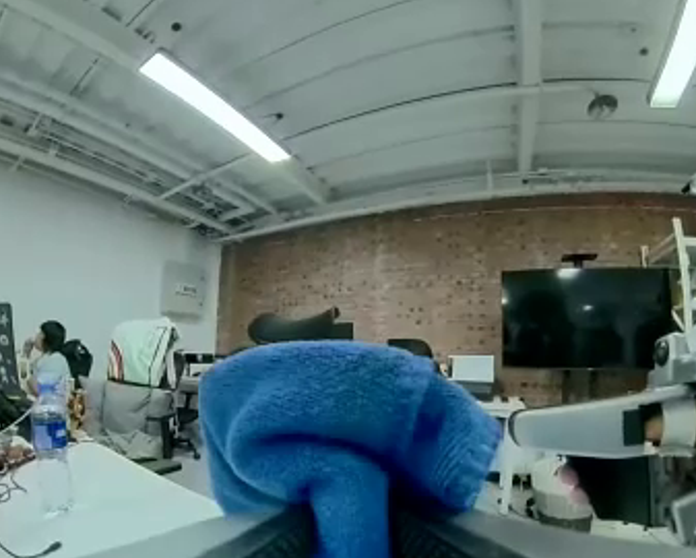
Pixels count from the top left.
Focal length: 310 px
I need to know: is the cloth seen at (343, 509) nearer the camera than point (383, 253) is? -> yes
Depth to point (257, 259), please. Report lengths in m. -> Roughly 3.813 metres from the viewpoint.
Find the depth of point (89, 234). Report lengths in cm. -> Maybe 267.4 centimetres.
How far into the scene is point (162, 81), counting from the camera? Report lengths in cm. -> Estimated at 152.5 centimetres.
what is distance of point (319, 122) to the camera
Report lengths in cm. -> 252.7 centimetres or so.
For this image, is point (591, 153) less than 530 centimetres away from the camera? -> yes
